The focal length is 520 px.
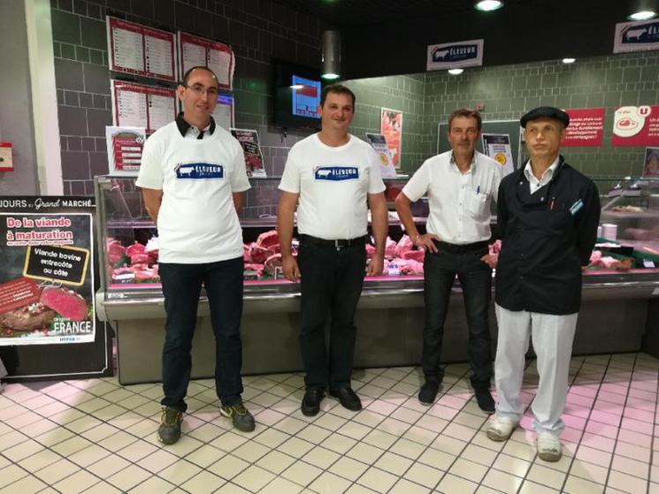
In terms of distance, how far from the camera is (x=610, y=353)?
13.2ft

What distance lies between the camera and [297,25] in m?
6.49

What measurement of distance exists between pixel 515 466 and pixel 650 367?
6.26 feet

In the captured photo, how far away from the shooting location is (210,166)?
2.64m

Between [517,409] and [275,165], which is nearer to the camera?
[517,409]

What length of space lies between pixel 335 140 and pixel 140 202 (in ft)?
4.30

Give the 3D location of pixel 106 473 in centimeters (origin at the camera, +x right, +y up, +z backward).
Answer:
(-106, -108, -246)

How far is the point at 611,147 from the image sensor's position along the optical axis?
309 inches

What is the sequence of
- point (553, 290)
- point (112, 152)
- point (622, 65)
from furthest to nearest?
point (622, 65)
point (112, 152)
point (553, 290)

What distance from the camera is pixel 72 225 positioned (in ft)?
11.0

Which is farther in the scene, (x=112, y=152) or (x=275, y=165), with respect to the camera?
(x=275, y=165)

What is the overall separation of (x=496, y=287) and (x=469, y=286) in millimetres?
292

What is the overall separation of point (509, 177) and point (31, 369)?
323 centimetres

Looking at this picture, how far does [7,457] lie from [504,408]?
2.60 metres

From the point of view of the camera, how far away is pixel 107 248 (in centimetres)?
312

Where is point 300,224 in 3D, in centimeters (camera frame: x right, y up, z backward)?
(-17, 13, -295)

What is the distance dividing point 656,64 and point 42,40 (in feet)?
25.5

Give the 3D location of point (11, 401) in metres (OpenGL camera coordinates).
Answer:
(-1.96, -0.95, -3.19)

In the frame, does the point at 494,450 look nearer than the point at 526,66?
Yes

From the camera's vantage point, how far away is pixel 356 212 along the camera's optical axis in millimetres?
2893

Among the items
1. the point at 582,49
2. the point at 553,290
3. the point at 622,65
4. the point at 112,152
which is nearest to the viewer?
the point at 553,290

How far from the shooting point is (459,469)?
8.27ft

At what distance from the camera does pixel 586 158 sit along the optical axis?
809 cm
